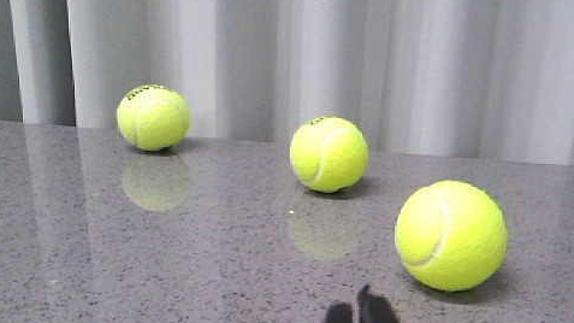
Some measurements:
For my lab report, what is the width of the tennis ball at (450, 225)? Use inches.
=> 2.6 inches
